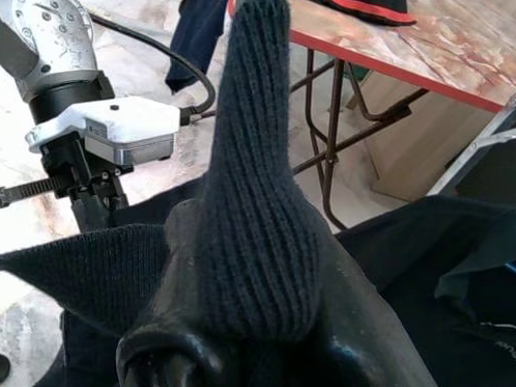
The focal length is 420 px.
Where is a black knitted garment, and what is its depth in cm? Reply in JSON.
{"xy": [257, 243], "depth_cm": 5.7}
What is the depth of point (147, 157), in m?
0.231
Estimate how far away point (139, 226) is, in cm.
10.8
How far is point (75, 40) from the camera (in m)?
0.271
